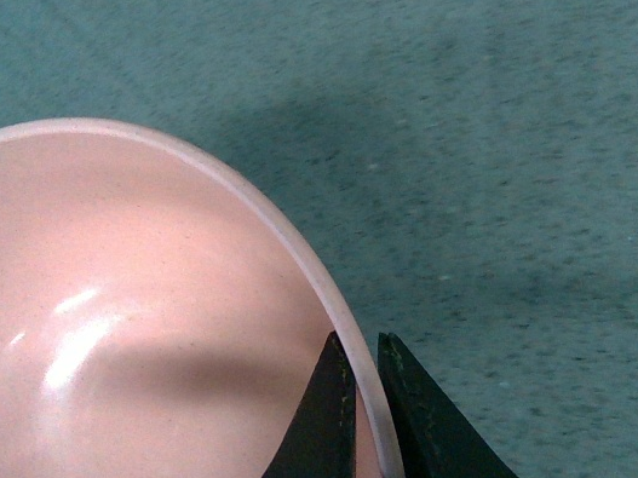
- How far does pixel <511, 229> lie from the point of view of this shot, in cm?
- approximately 21.0cm
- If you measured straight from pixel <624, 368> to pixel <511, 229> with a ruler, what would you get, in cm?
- approximately 6.7cm
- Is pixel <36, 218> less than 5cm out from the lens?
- no
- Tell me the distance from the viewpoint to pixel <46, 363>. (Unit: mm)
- approximately 136mm
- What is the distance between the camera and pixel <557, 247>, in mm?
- approximately 202mm
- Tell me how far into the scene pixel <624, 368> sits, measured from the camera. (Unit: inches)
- approximately 7.2in
